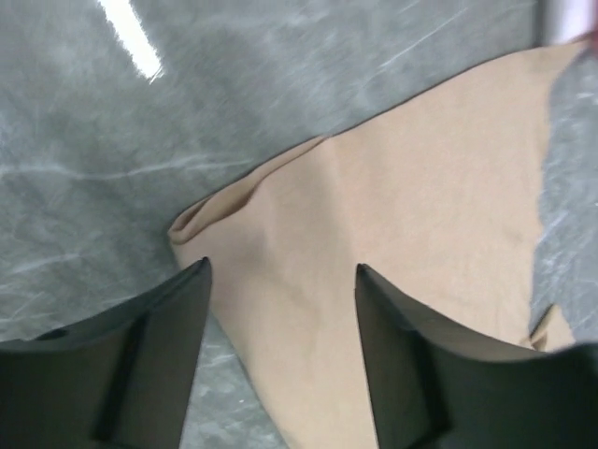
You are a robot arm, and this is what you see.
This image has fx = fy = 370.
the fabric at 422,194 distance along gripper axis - 124 mm
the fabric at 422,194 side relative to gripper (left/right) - right
